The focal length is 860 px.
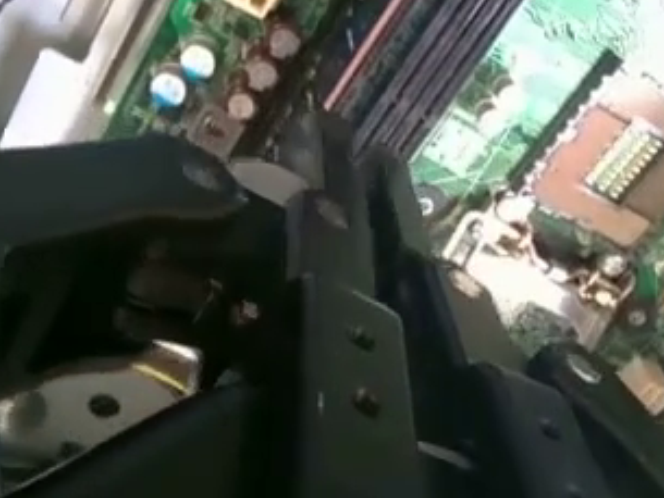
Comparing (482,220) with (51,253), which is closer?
(51,253)

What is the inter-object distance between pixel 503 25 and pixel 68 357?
133 millimetres

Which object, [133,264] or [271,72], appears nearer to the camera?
[133,264]

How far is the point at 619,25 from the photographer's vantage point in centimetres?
20.0

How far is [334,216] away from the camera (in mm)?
123

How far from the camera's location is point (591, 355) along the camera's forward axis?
122mm

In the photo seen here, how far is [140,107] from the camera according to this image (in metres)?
0.206

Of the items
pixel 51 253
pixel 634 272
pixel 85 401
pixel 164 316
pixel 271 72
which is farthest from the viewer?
pixel 85 401

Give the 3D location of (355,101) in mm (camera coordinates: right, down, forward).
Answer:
(6, -35, 203)

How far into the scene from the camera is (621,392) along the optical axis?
4.58 inches

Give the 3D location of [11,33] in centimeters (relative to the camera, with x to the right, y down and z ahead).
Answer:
(-7.9, -5.3, 20.8)

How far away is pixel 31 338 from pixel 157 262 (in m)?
0.017

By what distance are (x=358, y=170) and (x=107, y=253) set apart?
0.059m

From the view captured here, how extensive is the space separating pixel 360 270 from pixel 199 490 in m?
0.043

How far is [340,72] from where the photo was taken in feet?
0.573

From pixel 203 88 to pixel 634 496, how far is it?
0.450 ft

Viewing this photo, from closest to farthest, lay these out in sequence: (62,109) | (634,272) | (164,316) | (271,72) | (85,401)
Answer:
(164,316) → (271,72) → (62,109) → (634,272) → (85,401)

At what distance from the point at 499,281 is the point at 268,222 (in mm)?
128

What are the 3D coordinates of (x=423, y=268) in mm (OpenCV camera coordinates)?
(13, 3, 122)

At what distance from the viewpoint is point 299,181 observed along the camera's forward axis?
135 millimetres

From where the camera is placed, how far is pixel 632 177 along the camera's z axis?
0.223 m

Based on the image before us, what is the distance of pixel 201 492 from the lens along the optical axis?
0.246 feet

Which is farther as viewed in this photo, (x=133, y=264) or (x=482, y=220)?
(x=482, y=220)
